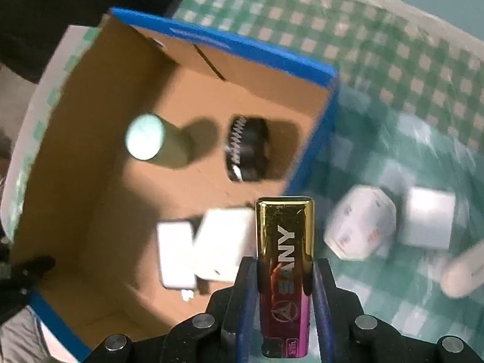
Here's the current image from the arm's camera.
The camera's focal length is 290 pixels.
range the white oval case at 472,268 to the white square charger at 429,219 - 7.0 cm
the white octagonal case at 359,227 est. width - 7.0 cm
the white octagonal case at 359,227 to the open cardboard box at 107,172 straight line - 30.0 cm
